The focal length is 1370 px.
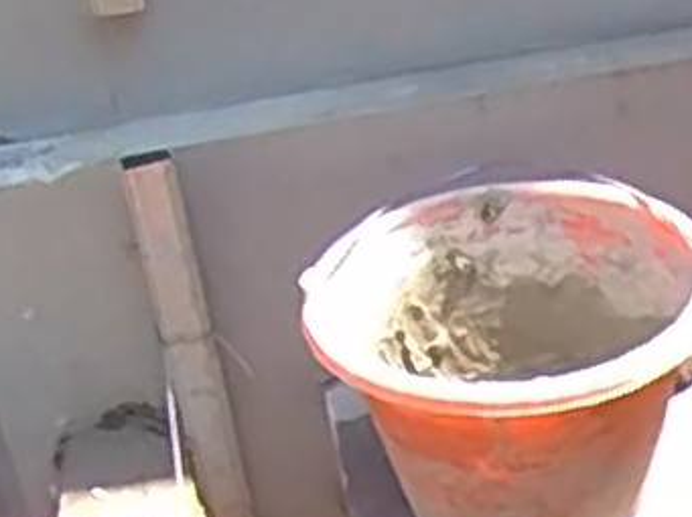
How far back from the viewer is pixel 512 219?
2.987ft

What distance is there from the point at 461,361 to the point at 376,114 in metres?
0.183

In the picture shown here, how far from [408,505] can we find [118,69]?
34.6 centimetres

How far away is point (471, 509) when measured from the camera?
31.11 inches

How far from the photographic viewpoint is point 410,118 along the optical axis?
0.966m

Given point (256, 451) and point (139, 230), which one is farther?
point (256, 451)

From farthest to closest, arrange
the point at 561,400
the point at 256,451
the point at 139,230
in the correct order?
1. the point at 256,451
2. the point at 139,230
3. the point at 561,400

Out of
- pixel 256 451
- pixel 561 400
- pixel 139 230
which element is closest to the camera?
pixel 561 400

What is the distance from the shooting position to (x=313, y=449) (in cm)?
105.5

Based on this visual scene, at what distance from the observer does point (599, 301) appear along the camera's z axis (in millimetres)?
927

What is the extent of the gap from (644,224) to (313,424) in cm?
31.5

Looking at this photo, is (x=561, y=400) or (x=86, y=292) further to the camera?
(x=86, y=292)

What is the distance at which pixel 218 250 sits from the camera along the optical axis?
934mm

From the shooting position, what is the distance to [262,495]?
3.422ft

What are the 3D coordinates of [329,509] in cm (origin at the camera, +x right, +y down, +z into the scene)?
(-1.3, 19.9, 108.2)

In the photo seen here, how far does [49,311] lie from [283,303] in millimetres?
159

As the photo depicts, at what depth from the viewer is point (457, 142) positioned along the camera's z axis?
0.953 meters

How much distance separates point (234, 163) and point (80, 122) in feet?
0.343

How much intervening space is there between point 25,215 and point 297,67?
0.208m

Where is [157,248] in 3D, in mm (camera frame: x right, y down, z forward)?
(-123, -6, 913)

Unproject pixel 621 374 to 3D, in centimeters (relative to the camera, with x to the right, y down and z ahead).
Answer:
(14.7, 6.1, 72.0)

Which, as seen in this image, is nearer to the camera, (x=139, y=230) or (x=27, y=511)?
(x=139, y=230)

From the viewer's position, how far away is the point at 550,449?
76.8 centimetres
